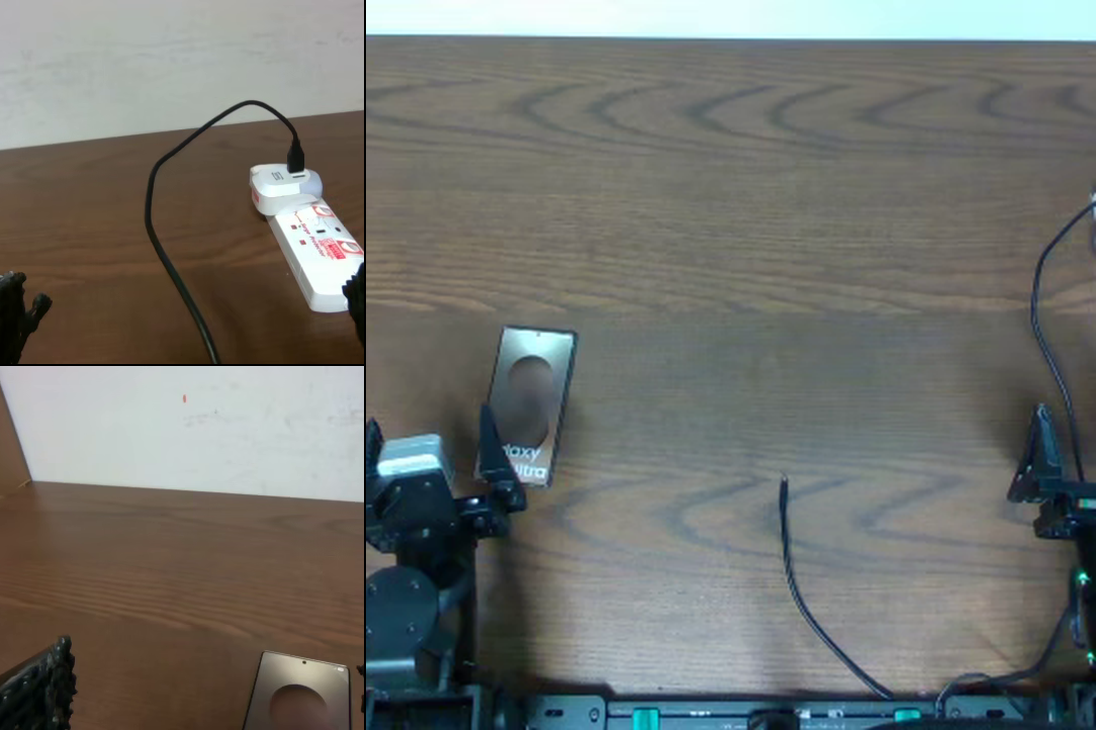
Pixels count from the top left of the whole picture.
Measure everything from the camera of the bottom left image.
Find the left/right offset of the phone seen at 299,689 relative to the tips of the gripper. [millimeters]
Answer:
Close to 60mm right.
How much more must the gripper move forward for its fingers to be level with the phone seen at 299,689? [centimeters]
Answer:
About 12.1cm, forward only.
